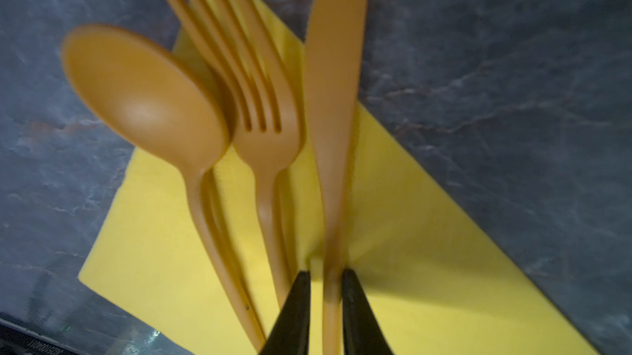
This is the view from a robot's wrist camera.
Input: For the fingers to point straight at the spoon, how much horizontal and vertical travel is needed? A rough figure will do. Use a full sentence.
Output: Getting the TCP in line with the spoon takes 5 centimeters left and 7 centimeters up.
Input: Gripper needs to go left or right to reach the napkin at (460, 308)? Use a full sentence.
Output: Relative to the gripper, the napkin is on the right.
